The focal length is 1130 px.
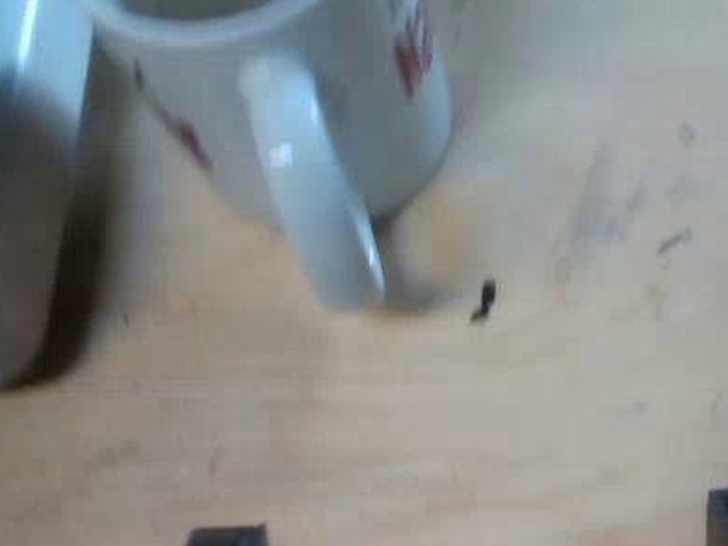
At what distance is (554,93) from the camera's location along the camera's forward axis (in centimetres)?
35.0

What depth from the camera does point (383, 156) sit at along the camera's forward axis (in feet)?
1.041

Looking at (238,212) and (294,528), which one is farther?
(238,212)

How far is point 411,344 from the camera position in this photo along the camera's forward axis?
1.045ft

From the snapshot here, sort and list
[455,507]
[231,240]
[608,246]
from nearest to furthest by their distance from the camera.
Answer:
1. [455,507]
2. [608,246]
3. [231,240]

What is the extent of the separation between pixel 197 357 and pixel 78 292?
4.6 centimetres

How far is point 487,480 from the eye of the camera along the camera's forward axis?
0.965 ft

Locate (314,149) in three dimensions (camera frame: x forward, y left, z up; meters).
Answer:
(0.259, 0.011, 0.028)

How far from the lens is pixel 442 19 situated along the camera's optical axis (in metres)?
0.373

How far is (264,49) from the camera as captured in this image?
26.7cm

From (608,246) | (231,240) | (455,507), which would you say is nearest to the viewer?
(455,507)

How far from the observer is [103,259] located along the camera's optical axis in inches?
13.96

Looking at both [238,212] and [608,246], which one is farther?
[238,212]

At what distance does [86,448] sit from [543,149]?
0.158m

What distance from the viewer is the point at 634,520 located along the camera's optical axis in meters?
0.280

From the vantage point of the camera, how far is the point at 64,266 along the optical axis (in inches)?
14.03

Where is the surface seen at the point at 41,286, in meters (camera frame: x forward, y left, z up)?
(0.324, 0.088, -0.004)

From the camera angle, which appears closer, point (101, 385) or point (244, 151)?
point (244, 151)

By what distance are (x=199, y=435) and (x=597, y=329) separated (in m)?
0.114

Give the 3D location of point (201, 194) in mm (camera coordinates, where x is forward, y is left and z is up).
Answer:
(359, 50, 24)

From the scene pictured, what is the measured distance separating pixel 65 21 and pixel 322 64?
11.1 centimetres
